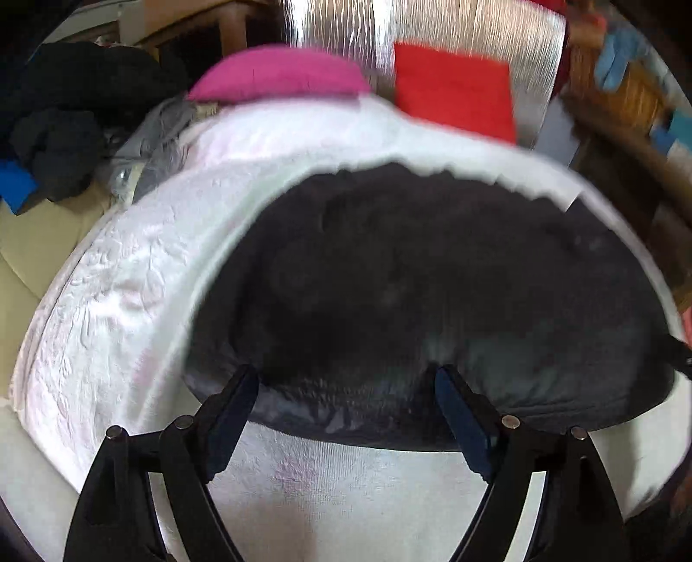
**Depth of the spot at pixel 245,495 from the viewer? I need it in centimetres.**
It's roughly 12.5 centimetres from the lens.

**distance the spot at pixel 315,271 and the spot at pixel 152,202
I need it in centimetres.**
Approximately 41.1 centimetres.

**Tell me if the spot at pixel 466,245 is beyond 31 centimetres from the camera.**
No.

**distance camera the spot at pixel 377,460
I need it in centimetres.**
It's about 14.0 centimetres away.

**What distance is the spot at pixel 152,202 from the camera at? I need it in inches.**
The depth is 14.0 inches.

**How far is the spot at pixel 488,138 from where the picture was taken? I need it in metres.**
Looks like 0.561 metres.

